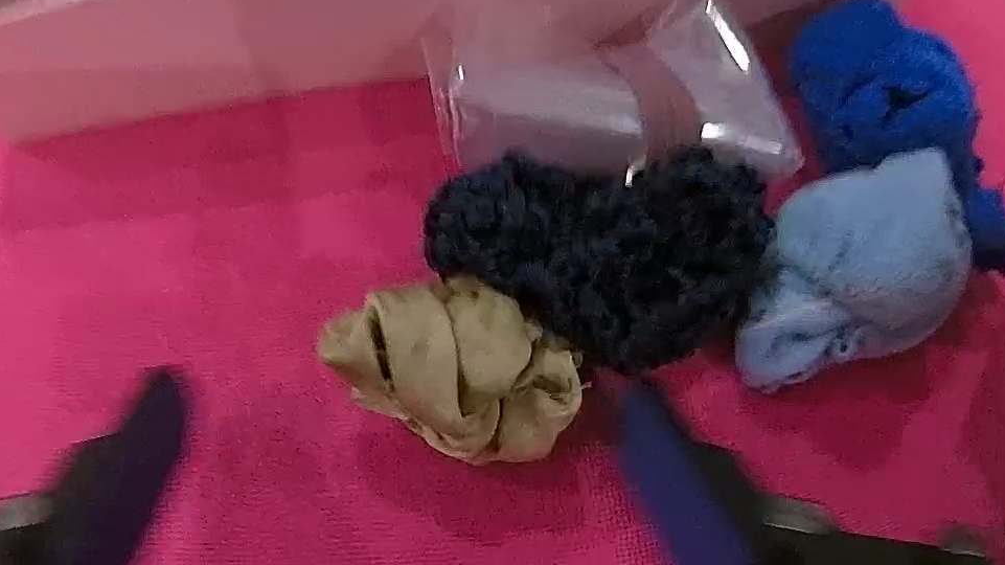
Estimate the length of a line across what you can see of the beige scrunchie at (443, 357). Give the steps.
Real span: about 4.4 cm
Opposite edges: (363, 307), (563, 428)
Span in pixels = sqrt((563 - 363)^2 + (428 - 307)^2) = 234 px
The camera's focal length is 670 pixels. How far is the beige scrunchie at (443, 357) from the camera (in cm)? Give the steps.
Depth = focal length * real span / span in pixels = 670 * 4.4 / 234 = 12.6 cm
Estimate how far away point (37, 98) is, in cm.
16.8
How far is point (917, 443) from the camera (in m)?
0.129
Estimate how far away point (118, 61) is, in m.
0.162
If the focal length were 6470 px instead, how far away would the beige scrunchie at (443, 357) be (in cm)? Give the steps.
Depth = focal length * real span / span in pixels = 6470 * 4.4 / 234 = 121.7 cm
